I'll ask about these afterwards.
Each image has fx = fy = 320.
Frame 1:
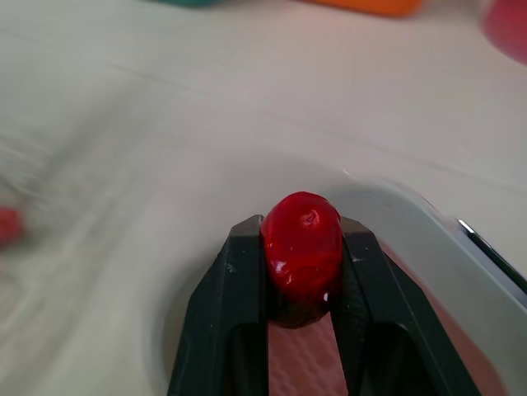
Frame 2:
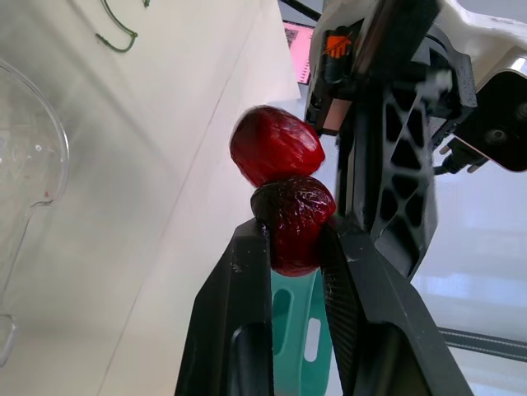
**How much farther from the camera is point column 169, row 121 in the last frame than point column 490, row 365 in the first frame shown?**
17.5 cm

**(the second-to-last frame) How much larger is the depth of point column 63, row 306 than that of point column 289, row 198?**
13.3 cm

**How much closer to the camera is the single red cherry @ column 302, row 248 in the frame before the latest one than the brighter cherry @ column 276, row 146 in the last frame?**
2.6 cm

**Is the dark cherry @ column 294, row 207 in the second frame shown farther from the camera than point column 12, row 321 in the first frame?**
no

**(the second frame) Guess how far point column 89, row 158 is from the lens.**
24.9 cm

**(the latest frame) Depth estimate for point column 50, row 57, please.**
21.7 cm

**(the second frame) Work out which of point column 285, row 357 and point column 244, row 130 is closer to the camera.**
point column 244, row 130

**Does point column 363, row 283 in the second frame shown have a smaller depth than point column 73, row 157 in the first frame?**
yes

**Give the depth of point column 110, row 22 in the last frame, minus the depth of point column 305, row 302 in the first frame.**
19.0 cm

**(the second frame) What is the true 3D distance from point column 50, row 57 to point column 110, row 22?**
6.7 cm

